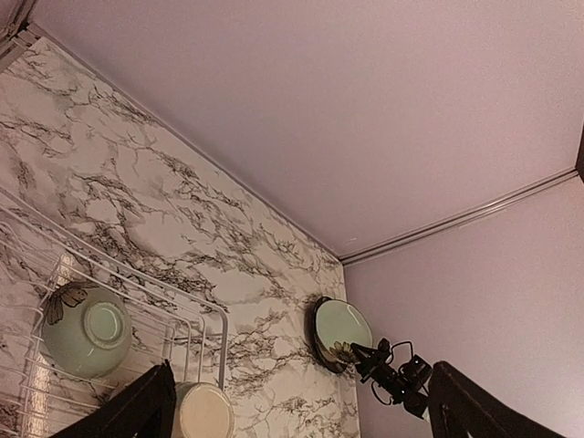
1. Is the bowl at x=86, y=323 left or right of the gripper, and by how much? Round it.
22 centimeters left
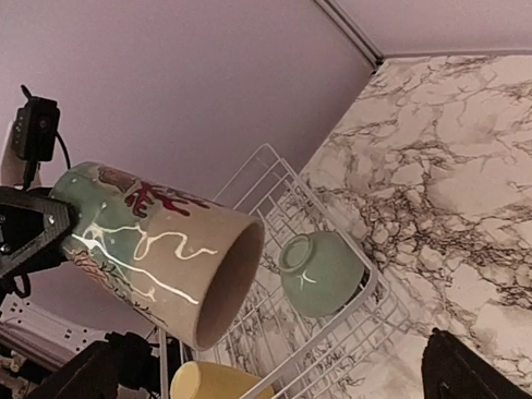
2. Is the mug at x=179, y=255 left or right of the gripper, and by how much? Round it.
5 centimeters left
